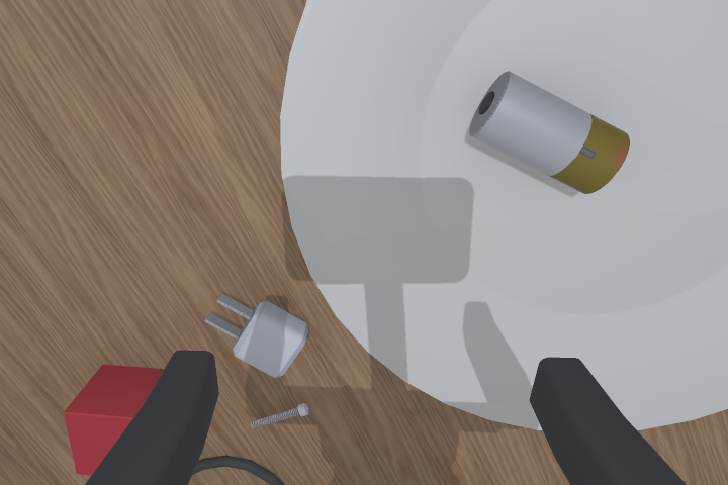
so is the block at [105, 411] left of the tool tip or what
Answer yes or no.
Yes
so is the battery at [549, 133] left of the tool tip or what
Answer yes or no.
No
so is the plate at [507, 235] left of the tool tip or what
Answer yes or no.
No
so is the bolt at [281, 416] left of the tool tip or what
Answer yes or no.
Yes
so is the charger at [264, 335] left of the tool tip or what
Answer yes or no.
Yes
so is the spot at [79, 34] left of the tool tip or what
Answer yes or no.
Yes
